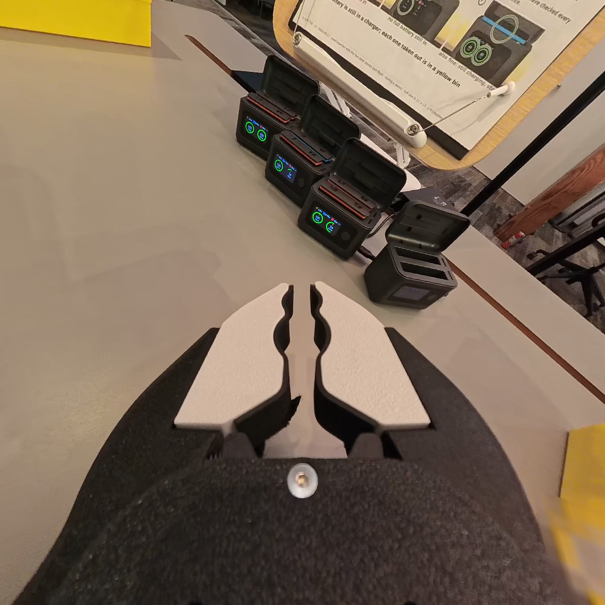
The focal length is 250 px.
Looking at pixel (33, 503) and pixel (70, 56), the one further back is pixel (70, 56).
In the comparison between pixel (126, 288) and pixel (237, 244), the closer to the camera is pixel (126, 288).
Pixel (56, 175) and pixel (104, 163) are 4.1 centimetres apart.
